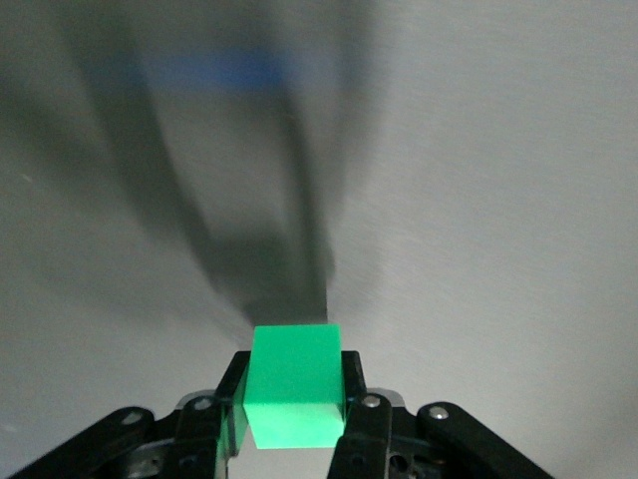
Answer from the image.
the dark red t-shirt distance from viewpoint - Not visible.
